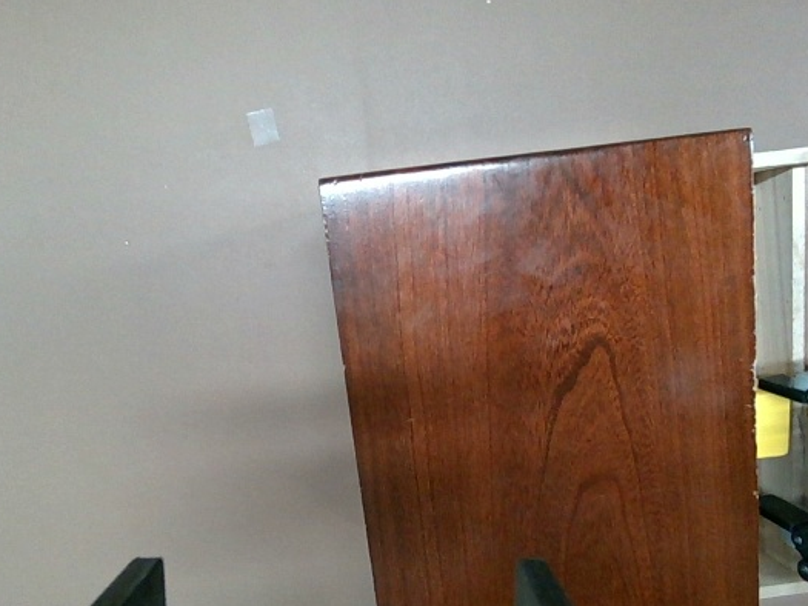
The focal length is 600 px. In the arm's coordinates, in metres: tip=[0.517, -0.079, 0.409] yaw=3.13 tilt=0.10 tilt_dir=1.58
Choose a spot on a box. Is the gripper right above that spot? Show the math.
Box: pixel (545, 405)
Spot straight below the gripper: (361, 384)
Offset right in the image ≈ 0.115 m
Offset up in the image ≈ -0.016 m
Image right, in the arm's axes = (cos(yaw), sin(yaw)) = (cos(3.13), sin(3.13)) = (-1.000, 0.012)
Image up, in the arm's axes = (-sin(yaw), cos(yaw)) = (-0.012, -1.000)
Move = offset right × image right + offset up × image up = 0.115 × (-1.000, 0.012) + (-0.016) × (-0.012, -1.000) = (-0.115, 0.017) m
Target = tip + move = (0.517, -0.079) + (-0.115, 0.017) = (0.402, -0.062) m
Length of the move = √((-0.115)² + 0.017²) = 0.116 m
Lined up (within 0.02 m)? 0.116 ≥ 0.02, so no
